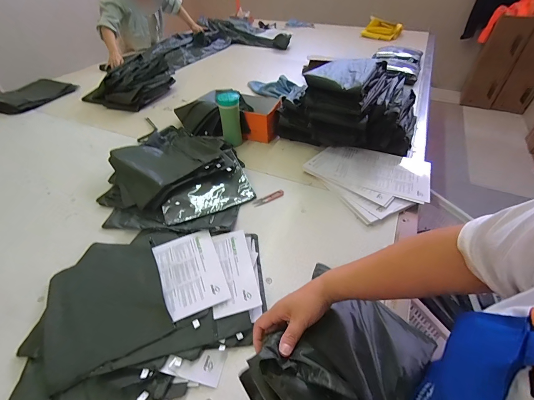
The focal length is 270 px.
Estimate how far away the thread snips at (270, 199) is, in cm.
80.4
